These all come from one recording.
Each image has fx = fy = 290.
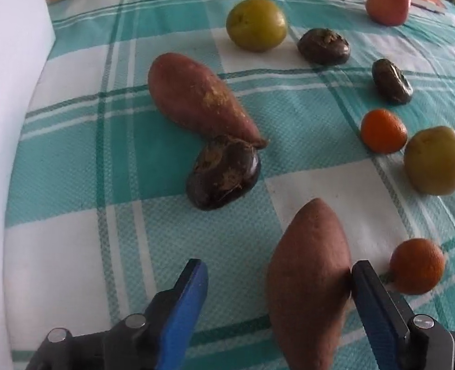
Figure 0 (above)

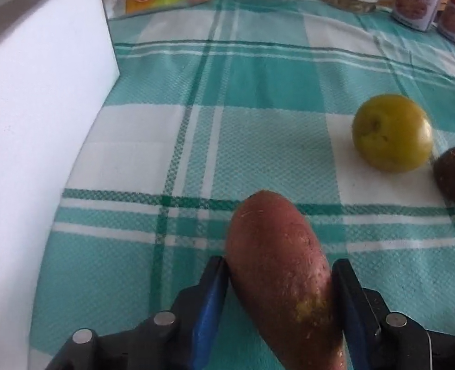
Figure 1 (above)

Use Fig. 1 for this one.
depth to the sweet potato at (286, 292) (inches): 4
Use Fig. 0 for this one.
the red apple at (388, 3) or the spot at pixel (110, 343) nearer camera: spot at pixel (110, 343)
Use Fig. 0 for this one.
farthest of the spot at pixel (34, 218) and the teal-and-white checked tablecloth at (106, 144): teal-and-white checked tablecloth at (106, 144)
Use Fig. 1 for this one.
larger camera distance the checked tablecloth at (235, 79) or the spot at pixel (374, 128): checked tablecloth at (235, 79)
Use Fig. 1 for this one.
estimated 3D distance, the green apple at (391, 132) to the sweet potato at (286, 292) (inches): 4
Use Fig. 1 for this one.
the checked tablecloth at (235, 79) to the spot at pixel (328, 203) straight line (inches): 5
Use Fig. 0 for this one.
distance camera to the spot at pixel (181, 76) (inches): 6
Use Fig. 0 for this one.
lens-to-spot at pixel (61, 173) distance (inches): 6
